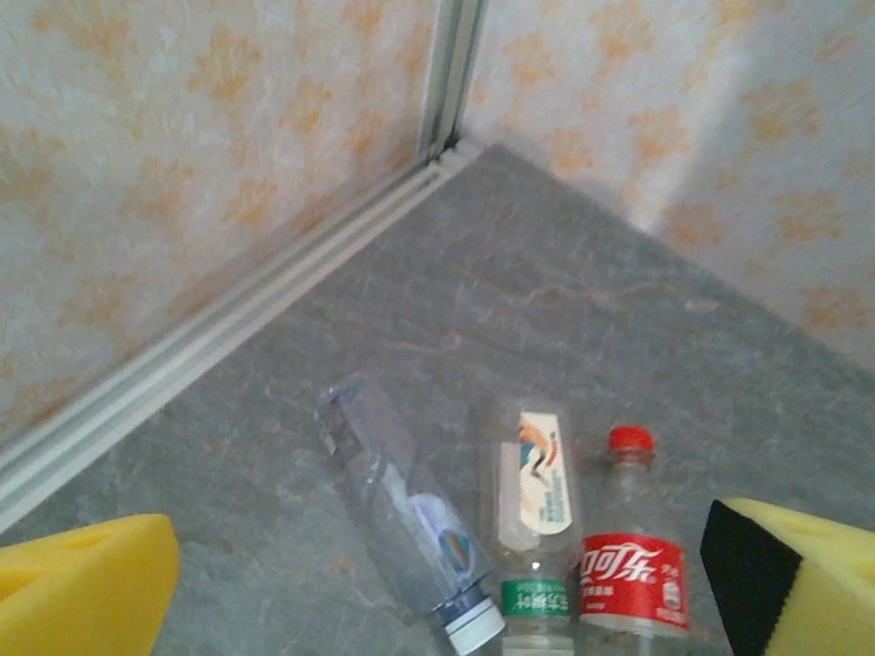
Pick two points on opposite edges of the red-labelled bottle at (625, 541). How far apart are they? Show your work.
True size ~ 5.7 cm
Edge pixels: (584, 541), (680, 541)
Size in the image = 680 - 584 = 96 px
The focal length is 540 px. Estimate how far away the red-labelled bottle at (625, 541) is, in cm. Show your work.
Distance = focal length * true size / size in the image = 540 * 5.7 / 96 = 32.1 cm
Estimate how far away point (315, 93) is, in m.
0.441
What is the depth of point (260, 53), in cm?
37.2
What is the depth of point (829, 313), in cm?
48.7
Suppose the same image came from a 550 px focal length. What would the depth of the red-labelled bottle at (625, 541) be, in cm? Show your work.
Distance = focal length * true size / size in the image = 550 * 5.7 / 96 = 32.7 cm
